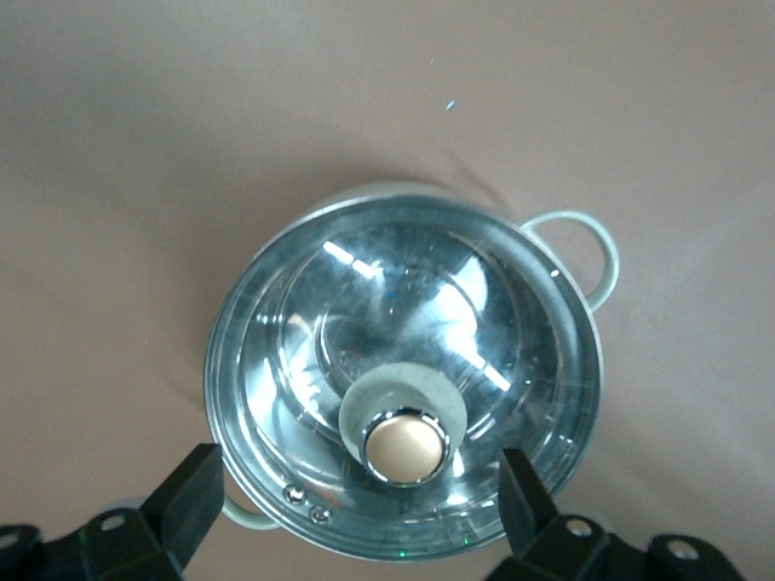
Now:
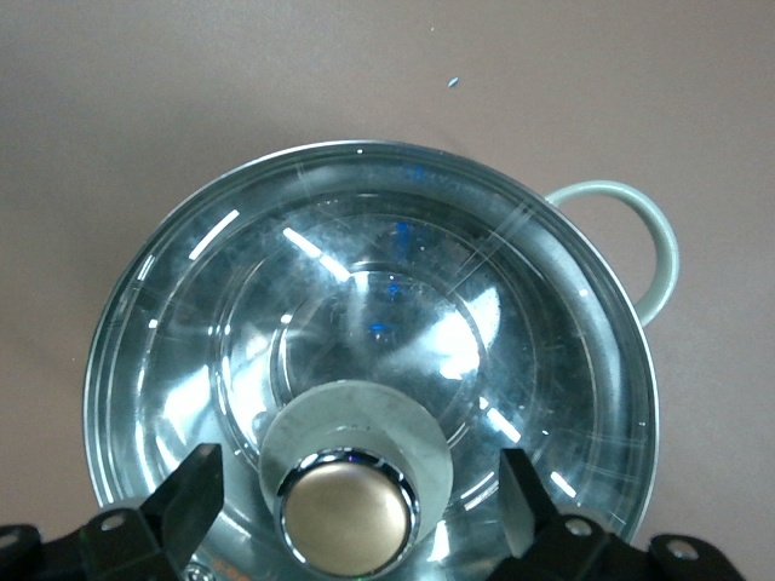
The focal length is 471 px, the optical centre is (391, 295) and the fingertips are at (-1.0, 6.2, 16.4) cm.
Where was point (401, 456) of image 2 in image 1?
[434, 409]
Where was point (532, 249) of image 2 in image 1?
[515, 260]
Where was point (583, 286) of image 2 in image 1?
[551, 287]
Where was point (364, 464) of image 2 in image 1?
[412, 416]
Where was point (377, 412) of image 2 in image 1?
[416, 382]
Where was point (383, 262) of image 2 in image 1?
[397, 264]
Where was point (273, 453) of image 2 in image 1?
[349, 412]
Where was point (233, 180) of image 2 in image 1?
[297, 228]
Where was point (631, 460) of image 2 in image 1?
[586, 396]
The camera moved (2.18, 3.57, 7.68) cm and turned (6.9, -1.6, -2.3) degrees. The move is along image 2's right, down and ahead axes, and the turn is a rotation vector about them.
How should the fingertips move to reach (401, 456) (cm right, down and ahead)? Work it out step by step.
Match in image 1: (434, 409)
Lens distortion: small
Corrected for the turn = (434, 409) rotated by (-6.9, 1.6, 2.3) degrees = (443, 474)
Shift in x = 443 - 401 = 42 px
Pixels from centre = 443 - 391 = 52 px
Depth = (focal length * move right - pixels from centre * move ahead) / shift = (471 * 2.18 - 52 * 7.68) / 42 = (1026.78 - 399.36) / 42 = 627.42 / 42 = 14.9 cm
Right of the camera = (x - centre x) * depth / focal length = (401 - 391) * 14.9 / 471 = 0.3 cm
Down from the camera = (y - centre y) * depth / focal length = (456 - 295) * 14.9 / 471 = 5.1 cm
From the fingertips = (right, down, depth) - fingertips = (0.3, 5.1, 14.9) - (-1.0, 6.2, 16.4) = (1.3, -1.1, -1.5) cm
Is that point where the fingertips would close? maybe
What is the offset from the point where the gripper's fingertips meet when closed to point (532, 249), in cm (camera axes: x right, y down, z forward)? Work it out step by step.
Match in image 1: (515, 260)
Lens distortion: small
Corrected for the turn = (515, 260) rotated by (-6.9, 1.6, 2.3) degrees = (529, 322)
Shift in y = 322 - 249 = 73 px
Pixels from centre = 322 - 295 = 27 px
Depth = (focal length * move down - pixels from centre * move ahead) / shift = (471 * 3.57 - 27 * 7.68) / 73 = (1681.47 - 207.36) / 73 = 1474.11 / 73 = 20.2 cm
Right of the camera = (x - centre x) * depth / focal length = (532 - 391) * 20.2 / 471 = 6.0 cm
Down from the camera = (y - centre y) * depth / focal length = (249 - 295) * 20.2 / 471 = -2.0 cm
From the fingertips = (right, down, depth) - fingertips = (6.0, -2.0, 20.2) - (-1.0, 6.2, 16.4) = (7.0, -8.2, 3.8) cm
Is that point where the fingertips would close? no
